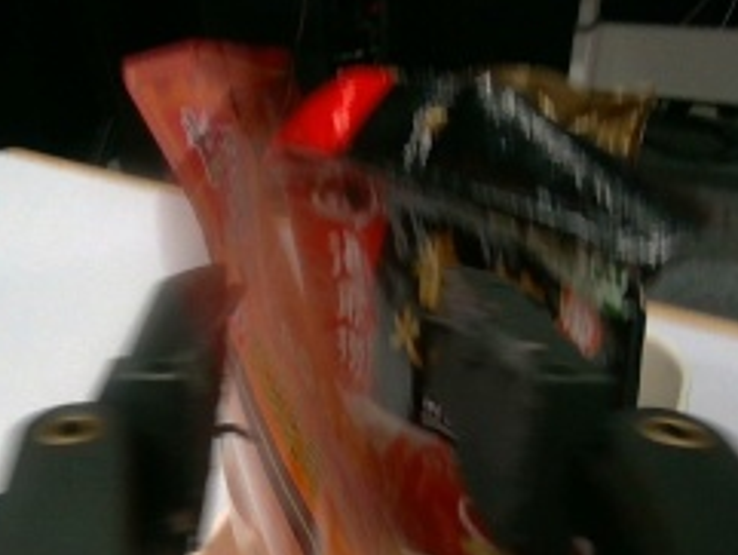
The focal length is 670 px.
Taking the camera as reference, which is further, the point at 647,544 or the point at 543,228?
the point at 543,228

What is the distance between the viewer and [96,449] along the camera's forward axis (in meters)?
0.06

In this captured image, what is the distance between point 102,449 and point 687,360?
0.39 meters

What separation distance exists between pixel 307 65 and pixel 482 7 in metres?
0.65

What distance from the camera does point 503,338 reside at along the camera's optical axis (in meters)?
0.08

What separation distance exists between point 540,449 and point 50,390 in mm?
388

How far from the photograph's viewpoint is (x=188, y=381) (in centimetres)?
7.3

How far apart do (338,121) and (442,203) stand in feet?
0.17

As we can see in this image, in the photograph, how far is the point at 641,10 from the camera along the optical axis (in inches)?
68.05

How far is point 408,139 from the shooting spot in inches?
7.56

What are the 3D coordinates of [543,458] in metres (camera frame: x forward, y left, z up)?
(0.077, -0.019, -0.020)

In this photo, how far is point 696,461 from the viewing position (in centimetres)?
6.7

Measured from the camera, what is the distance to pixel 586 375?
0.248ft

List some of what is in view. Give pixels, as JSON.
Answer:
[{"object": "packet", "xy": [307, 323]}]

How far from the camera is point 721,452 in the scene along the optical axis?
69 millimetres

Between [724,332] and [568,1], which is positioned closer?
[724,332]

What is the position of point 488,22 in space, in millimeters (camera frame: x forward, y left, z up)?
(2024, -337, 739)

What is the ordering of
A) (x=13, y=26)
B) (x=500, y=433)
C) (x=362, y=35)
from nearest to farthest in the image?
(x=500, y=433) < (x=13, y=26) < (x=362, y=35)
